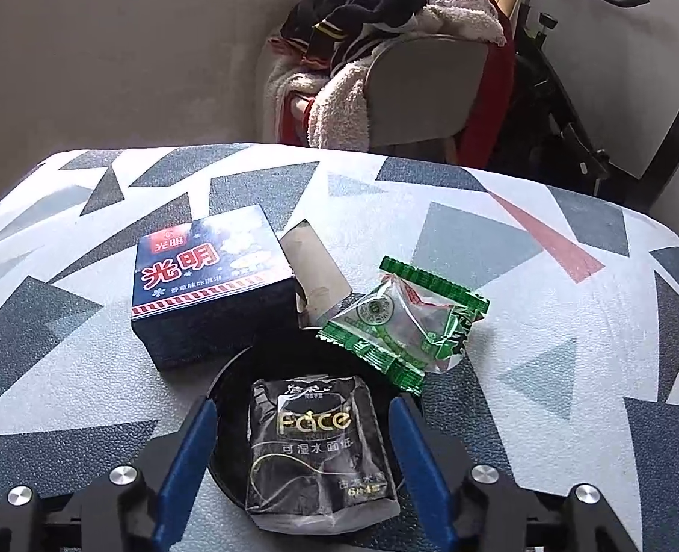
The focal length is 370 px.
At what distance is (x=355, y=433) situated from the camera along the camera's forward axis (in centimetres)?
12.3

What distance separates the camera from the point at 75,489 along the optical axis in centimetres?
11.9

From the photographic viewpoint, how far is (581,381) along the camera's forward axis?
17.1cm

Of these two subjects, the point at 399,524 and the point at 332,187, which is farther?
the point at 332,187

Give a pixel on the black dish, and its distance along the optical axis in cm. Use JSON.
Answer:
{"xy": [232, 407], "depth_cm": 15.0}

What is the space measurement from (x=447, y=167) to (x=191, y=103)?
0.92m

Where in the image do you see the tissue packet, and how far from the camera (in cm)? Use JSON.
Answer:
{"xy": [319, 462], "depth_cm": 11.3}

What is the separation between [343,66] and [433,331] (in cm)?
73.5

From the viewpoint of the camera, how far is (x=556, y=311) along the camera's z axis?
0.697 feet

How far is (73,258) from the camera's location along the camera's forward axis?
256mm

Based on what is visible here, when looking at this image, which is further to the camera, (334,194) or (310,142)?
(310,142)

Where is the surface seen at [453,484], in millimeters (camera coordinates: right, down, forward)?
(28, 48, 74)

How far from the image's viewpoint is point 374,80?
0.60 metres

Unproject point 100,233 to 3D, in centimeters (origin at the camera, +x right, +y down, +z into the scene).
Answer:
(-21.4, -4.4, 28.3)

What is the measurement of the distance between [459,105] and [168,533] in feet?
2.78

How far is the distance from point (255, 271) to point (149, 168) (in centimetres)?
30.5

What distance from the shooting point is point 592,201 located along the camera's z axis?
34.0cm

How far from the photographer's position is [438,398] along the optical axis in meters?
0.17

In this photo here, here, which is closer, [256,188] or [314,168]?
[256,188]
